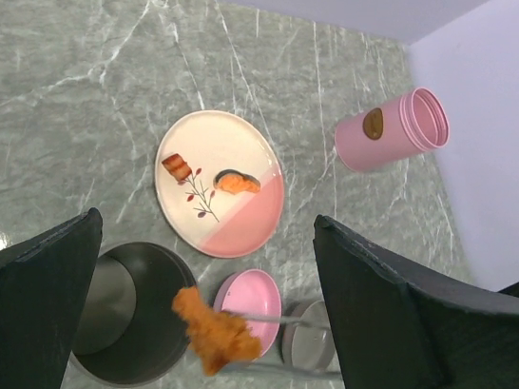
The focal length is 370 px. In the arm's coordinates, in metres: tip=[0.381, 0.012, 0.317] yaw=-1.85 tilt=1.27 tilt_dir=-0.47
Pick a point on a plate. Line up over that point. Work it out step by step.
Plate: at (223, 224)
Going straight down, the gripper lands at: (65, 272)
Error right in the image ~ 0.194 m
Error up in the image ~ 0.075 m
Image right, in the arm's axes = (cos(yaw), sin(yaw)) = (cos(-1.85), sin(-1.85)) = (-0.276, -0.961)
Image up, in the arm's axes = (-sin(yaw), cos(yaw)) = (0.961, -0.276)
Move = error right * image right + error up * image up = 0.194 * (-0.276, -0.961) + 0.075 * (0.961, -0.276) = (0.019, -0.207) m
Target = tip + move = (0.381, 0.012) + (0.019, -0.207) = (0.400, -0.195) m
Length of the move = sqrt(0.019**2 + (-0.207)**2) = 0.208 m
Lined up to begin with (within 0.02 m)? 0.208 >= 0.02, so no
